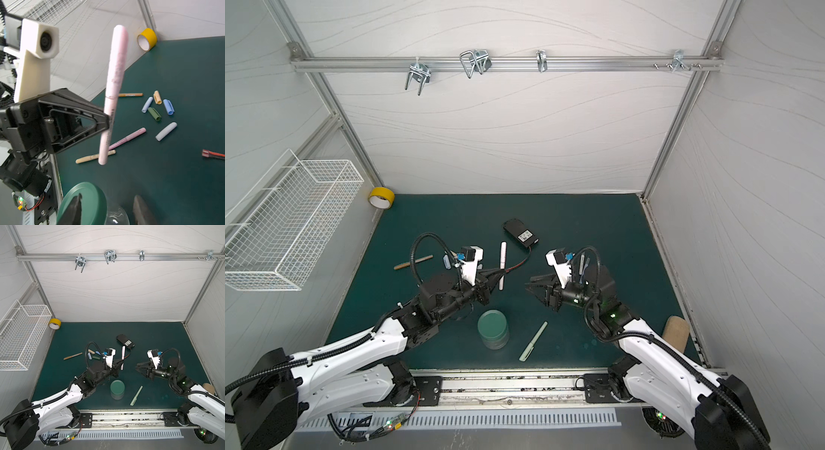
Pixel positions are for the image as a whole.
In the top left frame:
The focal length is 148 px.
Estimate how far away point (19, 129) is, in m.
0.15
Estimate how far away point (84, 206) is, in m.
0.22
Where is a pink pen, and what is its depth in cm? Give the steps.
Position in the image: (113, 83)
Opposite edges: (104, 164), (122, 25)
Size in the image = sqrt((122 - 104)**2 + (164 - 25)**2) = 140 px
Actual size ~ 13.7 cm
Distance = focal length * actual size / size in the image = 148 * 13.7 / 140 = 14.5 cm
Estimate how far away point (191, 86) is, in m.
0.43
